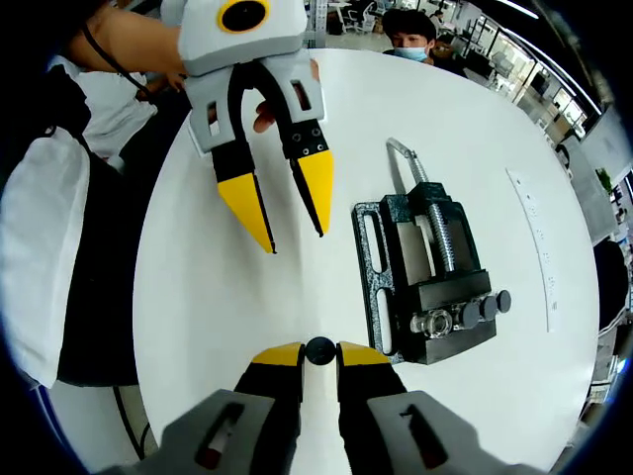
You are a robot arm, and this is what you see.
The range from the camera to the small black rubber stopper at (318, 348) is 4.5 inches.
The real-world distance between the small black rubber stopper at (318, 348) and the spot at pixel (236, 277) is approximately 4.1 inches.
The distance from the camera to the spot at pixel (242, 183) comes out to 4.6 inches.
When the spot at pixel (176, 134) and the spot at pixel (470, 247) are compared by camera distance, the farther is the spot at pixel (176, 134).
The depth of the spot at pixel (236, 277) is 7.0 inches.
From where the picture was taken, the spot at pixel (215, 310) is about 6.6 inches away.
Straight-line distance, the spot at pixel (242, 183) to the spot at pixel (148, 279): 6.7 inches.
